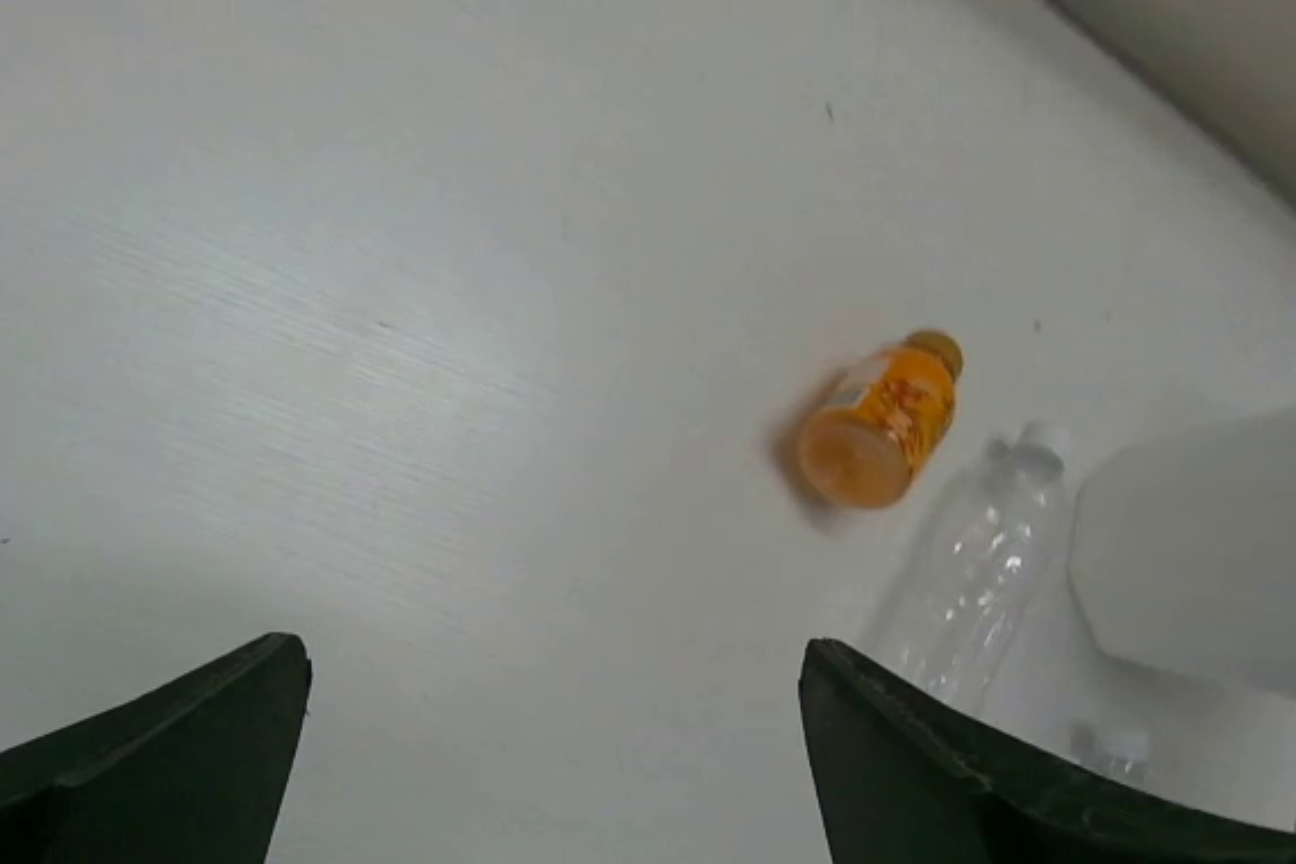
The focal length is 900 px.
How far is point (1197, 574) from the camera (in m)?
0.52
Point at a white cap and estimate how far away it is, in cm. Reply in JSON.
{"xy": [1040, 433], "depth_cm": 54.6}
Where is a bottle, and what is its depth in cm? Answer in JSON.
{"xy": [874, 433], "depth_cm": 45.0}
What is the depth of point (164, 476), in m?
0.38
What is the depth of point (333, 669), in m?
0.41
